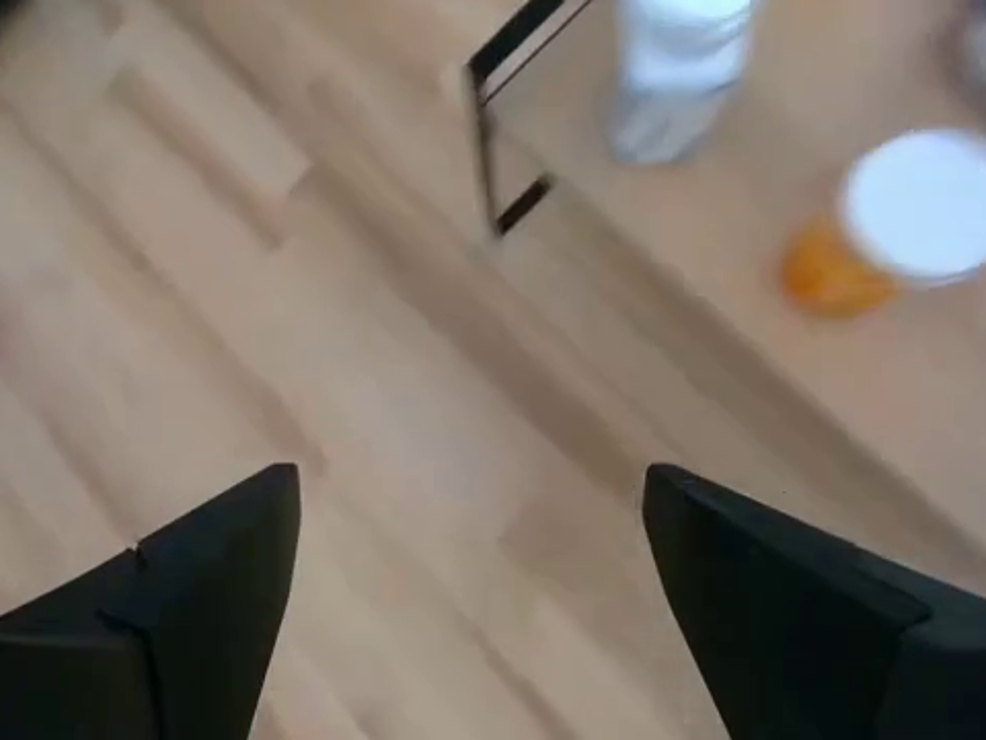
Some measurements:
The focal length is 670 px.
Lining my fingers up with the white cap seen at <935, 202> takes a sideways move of 14.4 cm to the right.
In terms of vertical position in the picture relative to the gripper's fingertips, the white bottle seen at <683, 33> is further up.
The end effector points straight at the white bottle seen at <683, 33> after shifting 7.2 cm to the right and 8.3 cm up.
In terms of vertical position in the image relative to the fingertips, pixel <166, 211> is further up.
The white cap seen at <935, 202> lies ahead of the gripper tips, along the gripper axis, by 10.7 cm.
